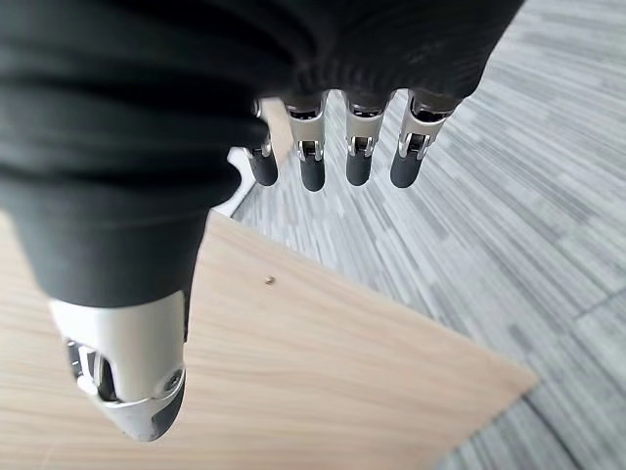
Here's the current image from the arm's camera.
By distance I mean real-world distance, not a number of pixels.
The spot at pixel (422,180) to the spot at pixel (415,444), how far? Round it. approximately 78 centimetres
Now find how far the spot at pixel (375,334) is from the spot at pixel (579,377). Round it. approximately 48 centimetres
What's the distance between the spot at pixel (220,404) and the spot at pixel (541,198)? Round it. approximately 82 centimetres
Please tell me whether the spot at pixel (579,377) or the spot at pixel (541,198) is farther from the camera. the spot at pixel (541,198)
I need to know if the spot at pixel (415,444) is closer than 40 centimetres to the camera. no
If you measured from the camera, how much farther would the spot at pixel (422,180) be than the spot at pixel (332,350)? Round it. approximately 69 centimetres
